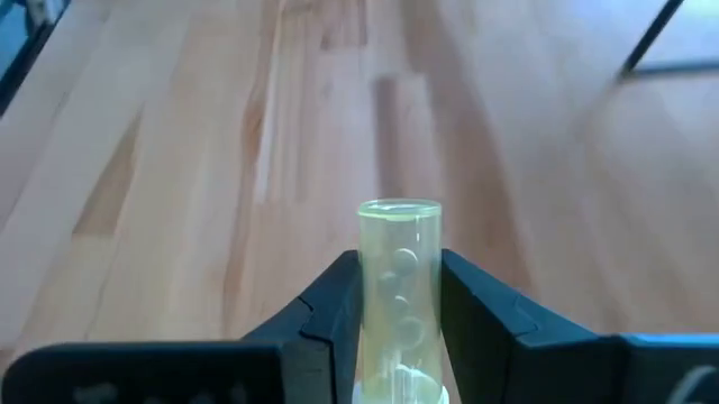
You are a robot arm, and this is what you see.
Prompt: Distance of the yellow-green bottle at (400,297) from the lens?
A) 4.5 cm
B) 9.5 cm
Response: B) 9.5 cm

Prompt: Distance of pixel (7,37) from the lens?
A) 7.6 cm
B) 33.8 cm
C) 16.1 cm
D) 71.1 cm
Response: B) 33.8 cm

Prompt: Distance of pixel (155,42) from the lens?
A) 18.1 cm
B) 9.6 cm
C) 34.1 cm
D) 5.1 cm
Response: C) 34.1 cm

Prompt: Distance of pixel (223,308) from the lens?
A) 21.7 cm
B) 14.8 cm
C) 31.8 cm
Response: A) 21.7 cm

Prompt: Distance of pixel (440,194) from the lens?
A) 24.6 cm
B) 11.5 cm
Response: A) 24.6 cm

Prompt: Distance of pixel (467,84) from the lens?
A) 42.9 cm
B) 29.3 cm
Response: B) 29.3 cm

